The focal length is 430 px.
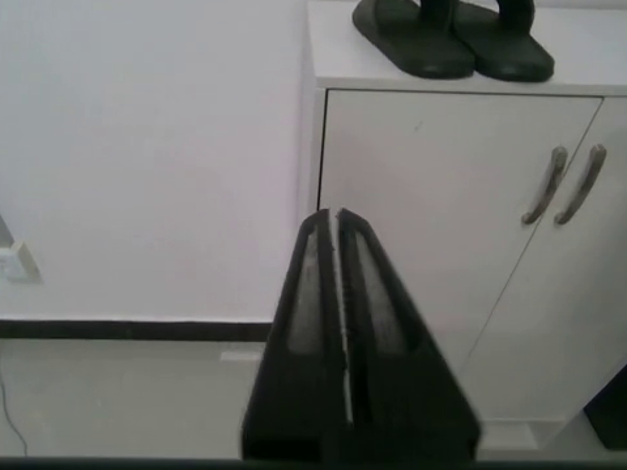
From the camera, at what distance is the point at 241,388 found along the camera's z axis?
3.367ft

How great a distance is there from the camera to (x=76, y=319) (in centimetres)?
102.8

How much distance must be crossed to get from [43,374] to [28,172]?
52.3 cm

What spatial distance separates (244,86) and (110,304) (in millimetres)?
639

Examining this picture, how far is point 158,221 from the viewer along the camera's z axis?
0.857m

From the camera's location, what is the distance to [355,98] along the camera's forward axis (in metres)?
0.403

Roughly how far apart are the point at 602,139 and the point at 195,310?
2.888 ft

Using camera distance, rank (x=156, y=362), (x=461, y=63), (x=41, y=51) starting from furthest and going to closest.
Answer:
(x=156, y=362) > (x=41, y=51) > (x=461, y=63)

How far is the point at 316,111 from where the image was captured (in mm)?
407

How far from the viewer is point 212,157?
0.775m

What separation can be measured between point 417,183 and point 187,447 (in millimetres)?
803

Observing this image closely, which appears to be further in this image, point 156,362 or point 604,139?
point 156,362

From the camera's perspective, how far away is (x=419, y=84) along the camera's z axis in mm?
400

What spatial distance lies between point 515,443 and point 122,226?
1038 millimetres

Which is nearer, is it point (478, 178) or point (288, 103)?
point (478, 178)

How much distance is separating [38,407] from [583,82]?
1178 millimetres

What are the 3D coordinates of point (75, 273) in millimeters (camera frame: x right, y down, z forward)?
(-540, 87, 933)

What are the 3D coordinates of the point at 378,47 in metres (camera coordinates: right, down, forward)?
(0.068, -0.200, 0.457)

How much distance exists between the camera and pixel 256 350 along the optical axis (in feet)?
3.602

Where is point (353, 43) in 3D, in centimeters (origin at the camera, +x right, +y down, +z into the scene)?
(4.3, -21.3, 47.6)

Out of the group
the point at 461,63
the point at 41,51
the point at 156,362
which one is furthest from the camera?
the point at 156,362

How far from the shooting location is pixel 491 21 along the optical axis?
1.674 ft
